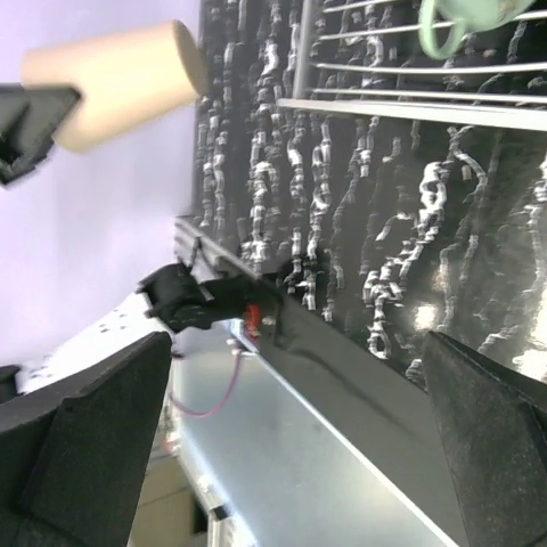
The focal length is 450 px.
| side offset from the gripper to the green mug at 472,16 (centimetres) | right 10.8 |
| the dish rack at 449,113 distance from fingertips (centimetres) | 18.7 |
| the tan cup at 132,76 forward separation from the gripper tips along the gripper's axis (centimetres) | 25.9 |
| axial distance tip to the green mug at 472,16 (centimetres) | 21.5 |
